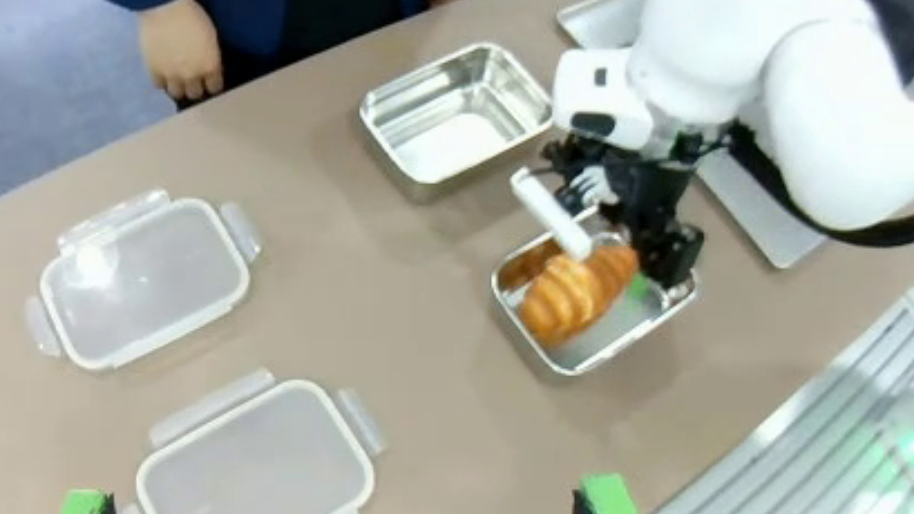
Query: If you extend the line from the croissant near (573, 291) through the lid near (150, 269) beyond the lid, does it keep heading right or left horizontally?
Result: left
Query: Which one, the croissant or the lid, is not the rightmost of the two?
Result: the lid
